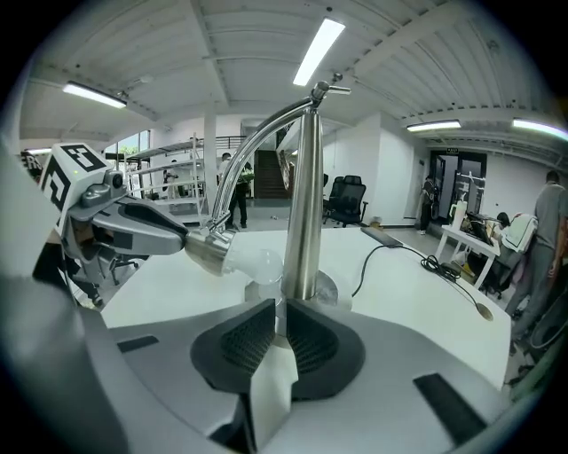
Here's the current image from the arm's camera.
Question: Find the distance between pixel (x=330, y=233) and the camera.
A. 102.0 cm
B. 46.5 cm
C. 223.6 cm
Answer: B.

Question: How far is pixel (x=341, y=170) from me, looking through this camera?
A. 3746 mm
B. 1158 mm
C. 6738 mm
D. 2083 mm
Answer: A.

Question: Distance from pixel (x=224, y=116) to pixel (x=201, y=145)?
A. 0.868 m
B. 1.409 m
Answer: A.

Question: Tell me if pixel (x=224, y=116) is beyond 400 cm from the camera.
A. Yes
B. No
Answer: B.

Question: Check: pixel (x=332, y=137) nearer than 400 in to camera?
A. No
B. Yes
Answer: B.

